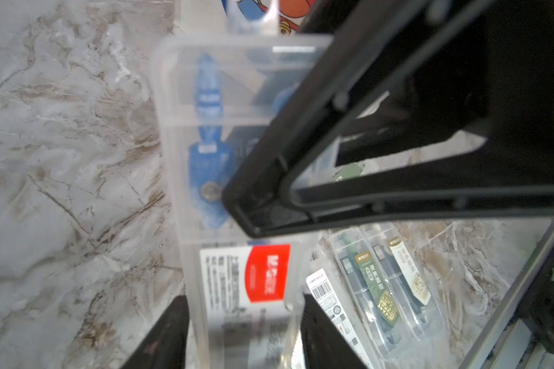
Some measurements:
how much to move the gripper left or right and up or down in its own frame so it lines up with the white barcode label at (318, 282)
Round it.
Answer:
Right: 0.08 meters, then down: 0.11 meters.
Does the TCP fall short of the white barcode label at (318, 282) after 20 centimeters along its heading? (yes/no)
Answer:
No.
